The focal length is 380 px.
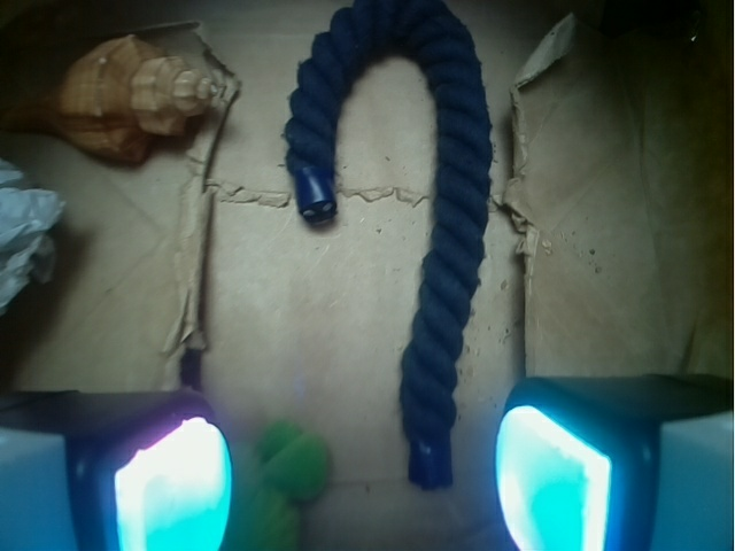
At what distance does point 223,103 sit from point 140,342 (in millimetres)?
85

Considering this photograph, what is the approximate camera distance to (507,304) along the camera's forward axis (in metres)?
0.13

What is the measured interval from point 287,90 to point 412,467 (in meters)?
0.14

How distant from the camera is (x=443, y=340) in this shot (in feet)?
0.38

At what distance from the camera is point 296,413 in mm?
116

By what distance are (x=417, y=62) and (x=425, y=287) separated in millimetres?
85

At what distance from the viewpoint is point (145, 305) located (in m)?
0.12

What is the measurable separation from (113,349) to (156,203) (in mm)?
49

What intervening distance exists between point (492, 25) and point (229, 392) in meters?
0.16

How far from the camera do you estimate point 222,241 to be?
125 millimetres

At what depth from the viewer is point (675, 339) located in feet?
0.40

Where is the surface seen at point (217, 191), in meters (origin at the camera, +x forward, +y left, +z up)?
(0.127, 0.045, 0.030)

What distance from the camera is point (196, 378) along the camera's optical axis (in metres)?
0.12

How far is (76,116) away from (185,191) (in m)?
0.04

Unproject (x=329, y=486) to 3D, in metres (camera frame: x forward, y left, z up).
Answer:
(0.111, 0.006, -0.062)

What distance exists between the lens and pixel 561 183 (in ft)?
0.43

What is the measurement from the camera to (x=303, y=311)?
12.3 centimetres

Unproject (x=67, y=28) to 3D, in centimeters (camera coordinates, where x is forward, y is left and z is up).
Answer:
(13.3, 11.0, 9.8)
